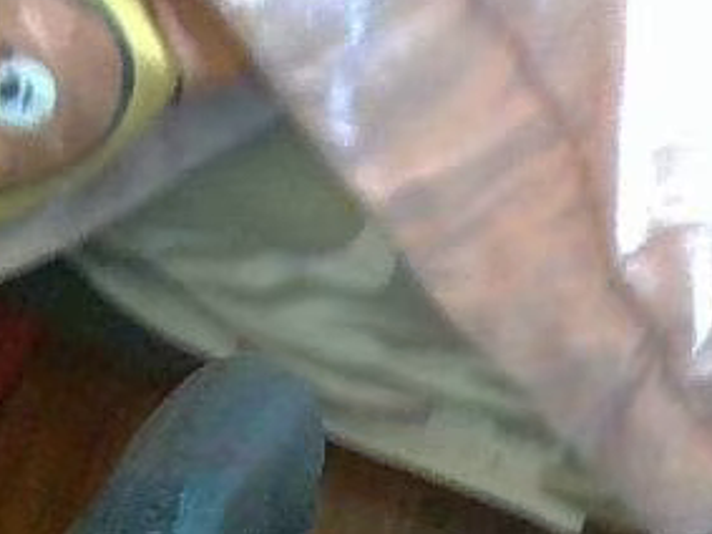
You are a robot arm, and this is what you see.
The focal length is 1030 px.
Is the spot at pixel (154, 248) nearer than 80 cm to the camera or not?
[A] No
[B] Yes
[B]
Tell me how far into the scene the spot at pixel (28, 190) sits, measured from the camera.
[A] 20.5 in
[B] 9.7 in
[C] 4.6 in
[B]
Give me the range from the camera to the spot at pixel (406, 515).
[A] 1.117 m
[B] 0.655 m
[B]
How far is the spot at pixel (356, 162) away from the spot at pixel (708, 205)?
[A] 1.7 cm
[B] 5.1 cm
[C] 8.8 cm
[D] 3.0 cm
[C]
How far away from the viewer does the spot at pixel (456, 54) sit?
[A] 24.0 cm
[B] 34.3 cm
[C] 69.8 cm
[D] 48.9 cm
[A]
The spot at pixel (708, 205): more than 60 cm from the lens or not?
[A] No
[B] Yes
[A]
